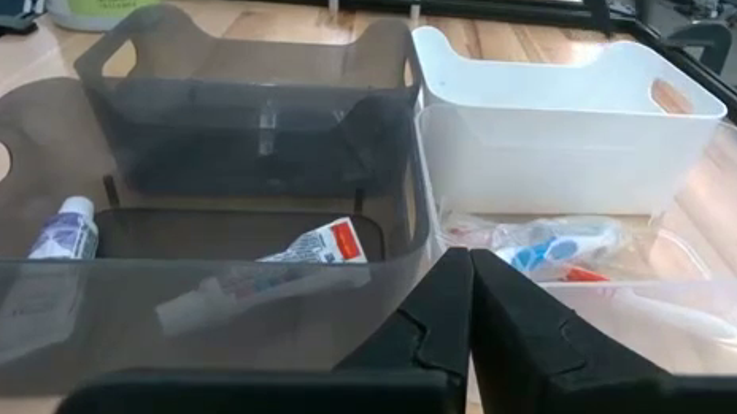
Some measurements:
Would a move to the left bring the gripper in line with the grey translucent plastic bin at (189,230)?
Yes.
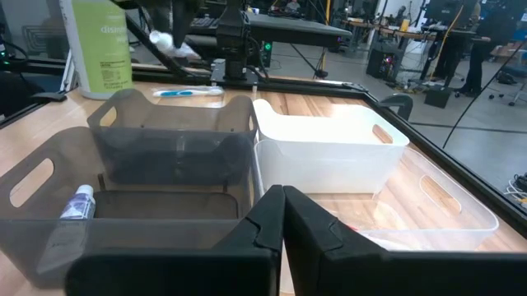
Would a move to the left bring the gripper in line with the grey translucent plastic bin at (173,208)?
Yes.
